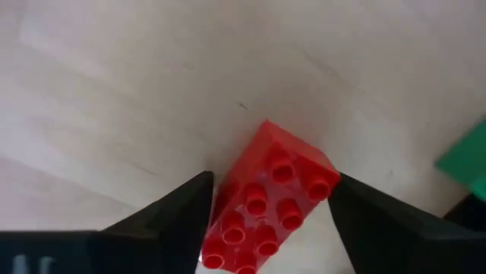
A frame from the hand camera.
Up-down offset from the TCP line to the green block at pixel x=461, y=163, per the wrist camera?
up 1 centimetre
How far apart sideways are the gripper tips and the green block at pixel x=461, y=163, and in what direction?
right 8 centimetres
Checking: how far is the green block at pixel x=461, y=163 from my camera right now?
10 centimetres
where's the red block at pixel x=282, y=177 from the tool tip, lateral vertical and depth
right 0 centimetres / up 2 centimetres / back 3 centimetres
